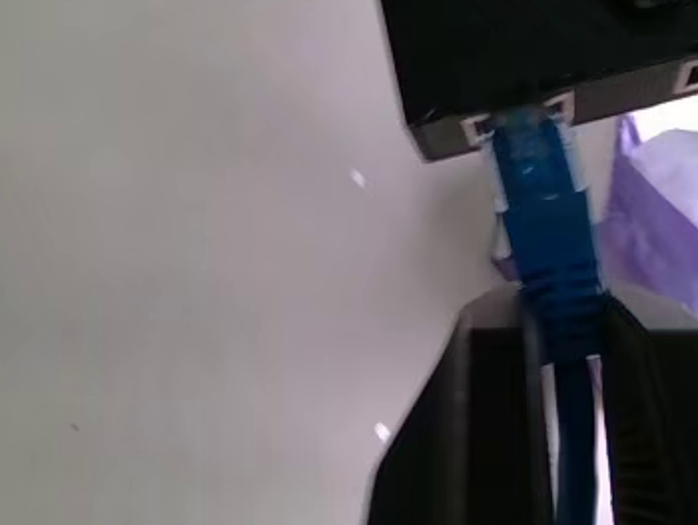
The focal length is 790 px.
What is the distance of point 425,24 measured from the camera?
0.314 feet

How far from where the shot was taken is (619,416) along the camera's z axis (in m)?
0.078

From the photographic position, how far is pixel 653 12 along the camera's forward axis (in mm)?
88

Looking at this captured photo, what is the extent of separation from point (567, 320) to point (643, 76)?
0.030m

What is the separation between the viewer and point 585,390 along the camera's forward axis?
0.089m

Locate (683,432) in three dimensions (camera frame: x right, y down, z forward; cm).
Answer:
(2.8, 1.4, 6.4)

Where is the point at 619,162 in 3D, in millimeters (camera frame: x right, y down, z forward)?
(113, -42, 320)

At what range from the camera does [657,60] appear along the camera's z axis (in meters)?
0.087

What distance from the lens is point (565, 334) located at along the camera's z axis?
92 mm

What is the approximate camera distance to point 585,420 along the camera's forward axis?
0.290ft

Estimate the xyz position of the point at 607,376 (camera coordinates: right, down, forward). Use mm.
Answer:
(28, 12, 84)

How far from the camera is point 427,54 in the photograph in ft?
0.312

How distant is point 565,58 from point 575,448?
4.5 centimetres

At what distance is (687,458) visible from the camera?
62 millimetres
